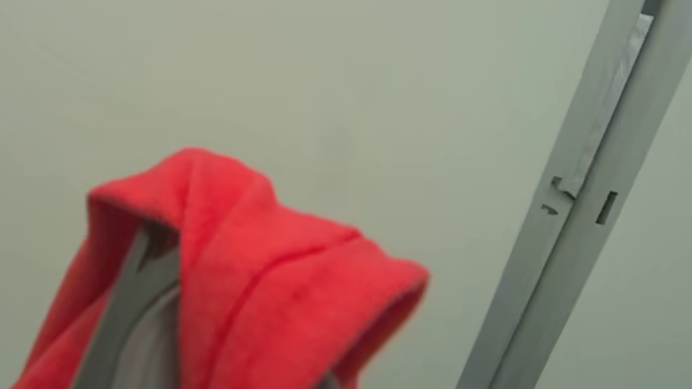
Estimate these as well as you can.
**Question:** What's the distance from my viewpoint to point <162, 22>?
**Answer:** approx. 54.8 centimetres

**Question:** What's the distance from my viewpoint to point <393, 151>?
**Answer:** approx. 63.1 centimetres

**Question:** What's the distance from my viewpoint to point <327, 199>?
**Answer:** approx. 63.8 centimetres

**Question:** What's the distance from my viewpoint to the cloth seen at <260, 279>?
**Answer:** approx. 7.7 centimetres

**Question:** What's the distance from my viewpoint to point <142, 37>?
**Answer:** approx. 55.1 centimetres

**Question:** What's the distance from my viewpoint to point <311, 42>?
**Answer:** approx. 57.9 centimetres

